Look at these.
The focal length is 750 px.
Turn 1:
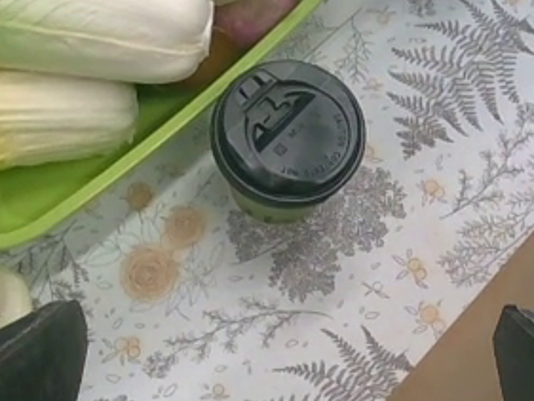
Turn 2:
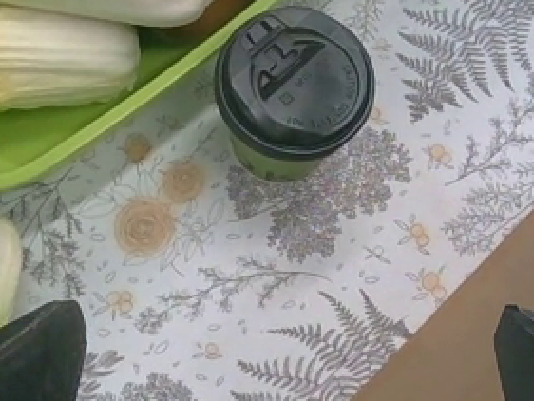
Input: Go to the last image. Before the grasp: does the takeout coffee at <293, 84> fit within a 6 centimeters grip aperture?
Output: no
